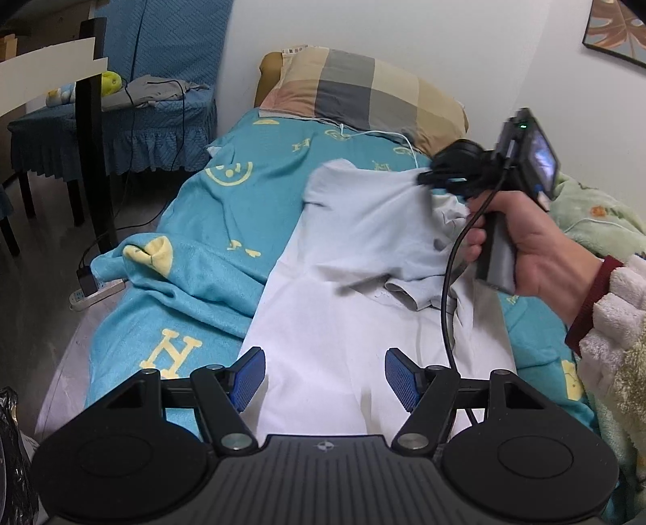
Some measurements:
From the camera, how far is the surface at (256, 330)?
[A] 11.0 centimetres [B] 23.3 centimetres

[B] 23.3 centimetres

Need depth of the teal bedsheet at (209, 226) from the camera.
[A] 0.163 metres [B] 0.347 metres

[B] 0.347 metres

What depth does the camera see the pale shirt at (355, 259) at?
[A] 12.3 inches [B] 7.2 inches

[A] 12.3 inches

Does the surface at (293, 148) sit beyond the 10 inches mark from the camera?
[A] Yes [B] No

[A] Yes

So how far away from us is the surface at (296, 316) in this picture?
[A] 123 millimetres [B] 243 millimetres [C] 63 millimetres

[B] 243 millimetres

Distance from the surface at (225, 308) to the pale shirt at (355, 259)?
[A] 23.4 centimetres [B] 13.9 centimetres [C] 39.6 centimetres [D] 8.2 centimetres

[B] 13.9 centimetres

